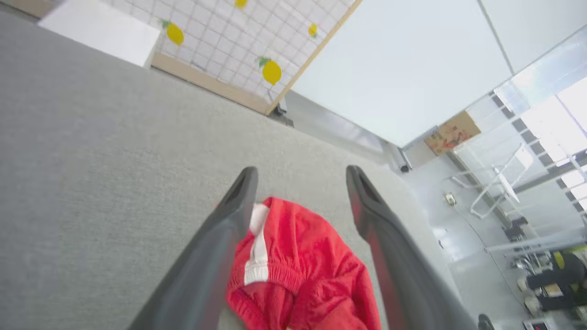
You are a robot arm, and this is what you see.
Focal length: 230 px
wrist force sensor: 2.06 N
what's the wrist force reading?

2.06 N

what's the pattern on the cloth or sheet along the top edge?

it's white with a thin dark grid and yellow fruit shapes on it.

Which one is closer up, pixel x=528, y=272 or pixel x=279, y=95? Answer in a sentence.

Of pixel x=528, y=272 and pixel x=279, y=95, nearest the camera position is pixel x=279, y=95.

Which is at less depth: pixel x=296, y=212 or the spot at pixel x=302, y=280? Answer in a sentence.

Of pixel x=296, y=212 and the spot at pixel x=302, y=280, nearest the camera position is the spot at pixel x=302, y=280.

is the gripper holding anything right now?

no, nothing between the fingertips yet

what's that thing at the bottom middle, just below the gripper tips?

a crumpled red piece of clothing with white trim

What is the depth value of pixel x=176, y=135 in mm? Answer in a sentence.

Relative to the camera, pixel x=176, y=135 sits at a depth of 271 millimeters.

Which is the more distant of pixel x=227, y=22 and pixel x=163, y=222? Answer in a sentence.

Comparing pixel x=227, y=22 with pixel x=163, y=222, the object at greater depth is pixel x=227, y=22.

